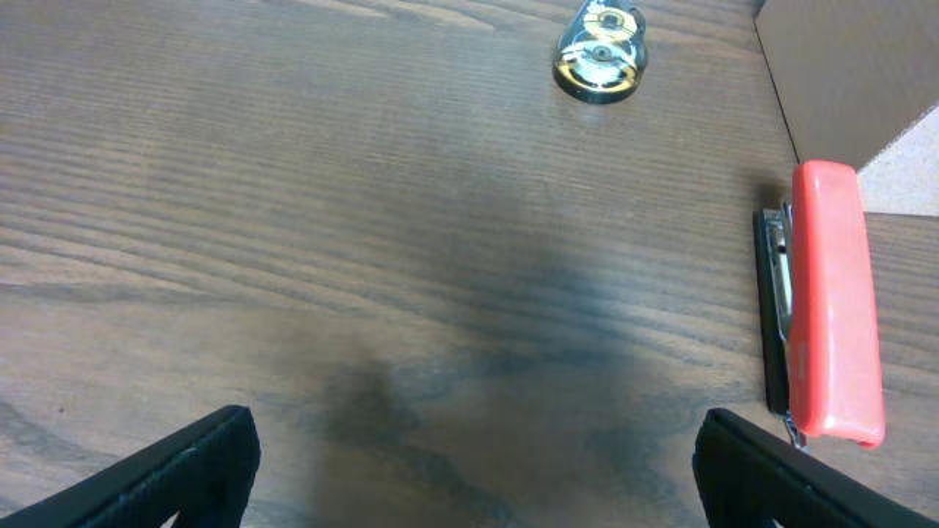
how big is the red stapler lengthwise
Answer: 3.9 inches
